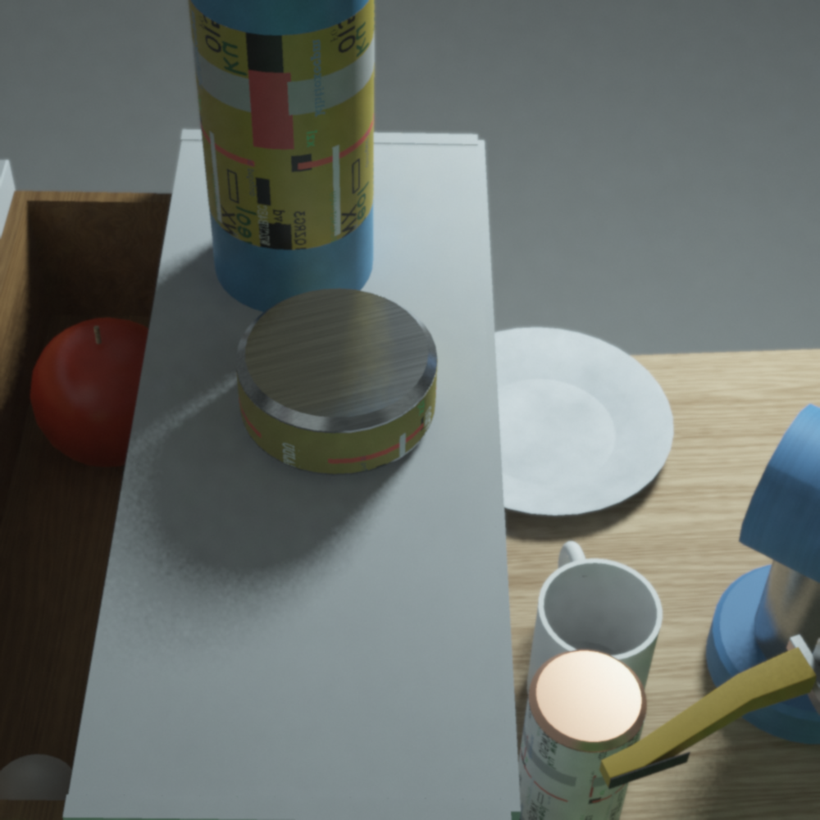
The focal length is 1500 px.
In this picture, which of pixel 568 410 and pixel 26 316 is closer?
pixel 26 316

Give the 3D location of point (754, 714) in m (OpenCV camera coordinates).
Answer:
(0.219, 0.193, 0.949)

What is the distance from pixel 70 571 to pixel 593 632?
1.286ft

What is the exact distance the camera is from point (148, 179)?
2.33 meters

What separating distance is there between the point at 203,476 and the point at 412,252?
0.552ft

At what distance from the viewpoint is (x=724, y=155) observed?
2.40 m

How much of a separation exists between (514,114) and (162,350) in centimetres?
186.7

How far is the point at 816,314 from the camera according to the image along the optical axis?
7.045 feet

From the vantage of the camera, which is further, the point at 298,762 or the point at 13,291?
the point at 13,291

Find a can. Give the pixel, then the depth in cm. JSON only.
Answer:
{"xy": [577, 735], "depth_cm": 81.4}

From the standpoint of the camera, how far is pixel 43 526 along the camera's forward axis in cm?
74.9

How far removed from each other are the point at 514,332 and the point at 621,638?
294 millimetres

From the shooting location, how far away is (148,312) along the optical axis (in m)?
0.85

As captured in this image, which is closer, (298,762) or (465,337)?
(298,762)

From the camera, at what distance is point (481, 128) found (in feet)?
7.99

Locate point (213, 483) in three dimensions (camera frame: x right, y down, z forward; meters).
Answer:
(-0.082, 0.031, 0.623)

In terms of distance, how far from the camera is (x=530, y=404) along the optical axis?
1.15 metres

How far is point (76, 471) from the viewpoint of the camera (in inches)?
30.49
